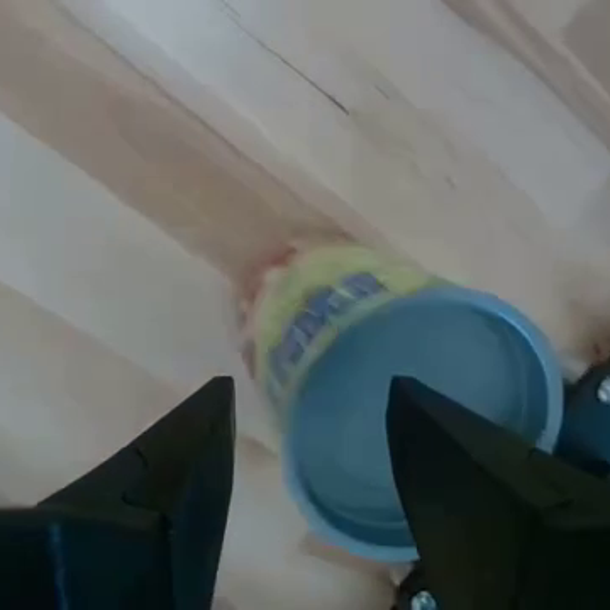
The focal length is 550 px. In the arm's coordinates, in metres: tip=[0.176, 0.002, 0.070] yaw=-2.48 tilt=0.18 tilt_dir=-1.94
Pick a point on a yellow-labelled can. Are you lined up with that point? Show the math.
Yellow-labelled can: at (365, 377)
Where the gripper would land: (306, 400)
Offset right in the picture ≈ 0.013 m
Offset up in the picture ≈ 0.002 m
Picture right, in the arm's axes = (cos(yaw), sin(yaw)) = (cos(-2.48), sin(-2.48)) = (-0.789, -0.614)
Picture up, in the arm's axes = (-sin(yaw), cos(yaw)) = (0.614, -0.789)
Move = offset right · picture right + offset up · picture up = 0.013 · (-0.789, -0.614) + 0.002 · (0.614, -0.789) = (-0.009, -0.010) m
Goal = tip + move = (0.176, 0.002) + (-0.009, -0.010) = (0.167, -0.008) m
Distance to move = √((-0.009)² + (-0.010)²) = 0.013 m
Lined up (within 0.02 m)? 0.013 < 0.02, so yes
